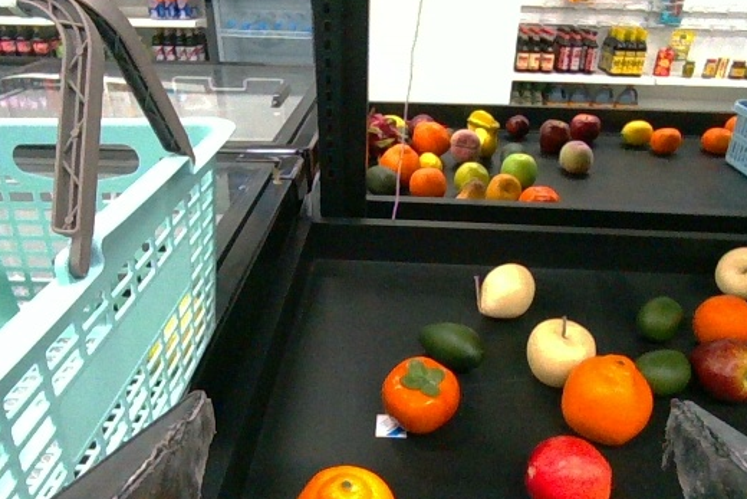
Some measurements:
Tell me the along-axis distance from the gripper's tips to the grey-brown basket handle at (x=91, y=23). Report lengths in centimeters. roughly 19.8 centimeters
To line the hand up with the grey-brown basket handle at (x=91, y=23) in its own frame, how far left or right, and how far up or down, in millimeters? 139 millimeters to the left; 48 millimeters up
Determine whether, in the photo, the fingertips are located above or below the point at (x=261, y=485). above
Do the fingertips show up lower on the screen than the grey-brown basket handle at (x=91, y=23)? yes
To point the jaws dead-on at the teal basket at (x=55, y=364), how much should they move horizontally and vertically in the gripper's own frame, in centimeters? 15.9 centimeters to the left; 8.6 centimeters down
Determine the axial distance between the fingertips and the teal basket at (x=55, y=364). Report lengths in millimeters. roughly 129 millimeters
